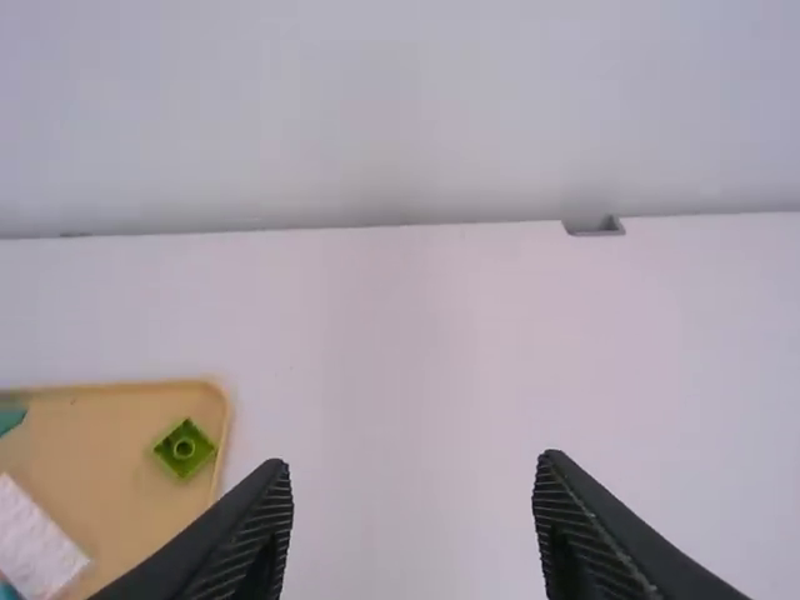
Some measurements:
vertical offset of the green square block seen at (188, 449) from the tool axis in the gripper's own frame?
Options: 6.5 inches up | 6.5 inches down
6.5 inches down
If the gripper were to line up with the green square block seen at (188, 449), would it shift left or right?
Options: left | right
left
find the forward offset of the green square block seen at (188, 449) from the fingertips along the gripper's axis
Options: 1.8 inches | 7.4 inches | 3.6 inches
7.4 inches
